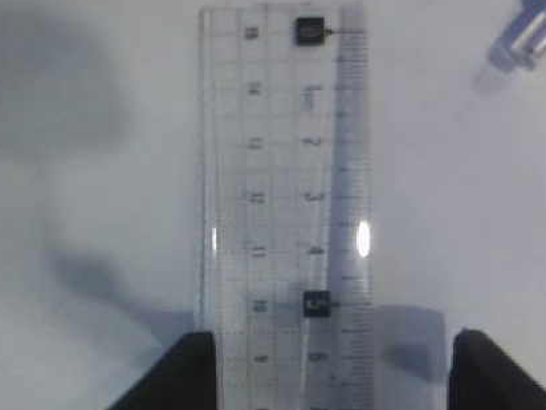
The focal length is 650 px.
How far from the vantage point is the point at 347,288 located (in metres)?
0.125

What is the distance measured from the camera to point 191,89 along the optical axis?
0.397 feet

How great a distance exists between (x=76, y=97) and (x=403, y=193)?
0.206ft

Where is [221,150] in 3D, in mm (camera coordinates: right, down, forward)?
(-9, -10, 122)

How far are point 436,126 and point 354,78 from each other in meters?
0.018

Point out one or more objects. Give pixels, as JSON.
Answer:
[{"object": "clear ruler", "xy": [285, 228]}]

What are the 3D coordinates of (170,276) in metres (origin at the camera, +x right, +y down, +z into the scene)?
(-0.020, 0.014, 0.126)

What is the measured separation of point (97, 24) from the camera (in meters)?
0.120

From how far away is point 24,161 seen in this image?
4.93 inches

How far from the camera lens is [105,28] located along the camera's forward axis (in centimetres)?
12.0

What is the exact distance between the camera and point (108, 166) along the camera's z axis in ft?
0.407

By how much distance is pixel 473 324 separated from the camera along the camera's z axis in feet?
0.409

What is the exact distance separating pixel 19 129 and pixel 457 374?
0.090 metres

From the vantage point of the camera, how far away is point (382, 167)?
121 millimetres

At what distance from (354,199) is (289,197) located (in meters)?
0.012
